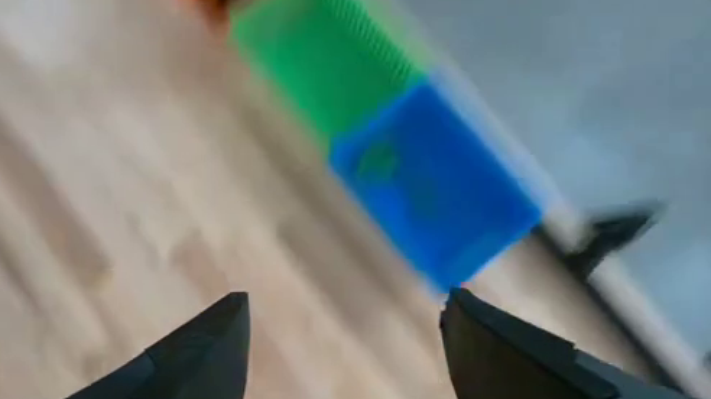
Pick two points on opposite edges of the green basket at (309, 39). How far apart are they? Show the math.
True span ≈ 10.6 cm
Edge pixels: (276, 87), (366, 12)
Span in the image = sqrt((366 - 276)^2 + (87 - 12)^2) = 117 px
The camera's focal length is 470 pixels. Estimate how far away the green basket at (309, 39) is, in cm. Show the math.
Depth = focal length * true span / span in the image = 470 * 10.6 / 117 = 42.6 cm
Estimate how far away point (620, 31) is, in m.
1.351
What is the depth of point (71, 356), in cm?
43.0
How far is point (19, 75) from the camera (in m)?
0.464
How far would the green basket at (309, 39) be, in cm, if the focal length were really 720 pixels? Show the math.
Depth = focal length * true span / span in the image = 720 * 10.6 / 117 = 65.2 cm
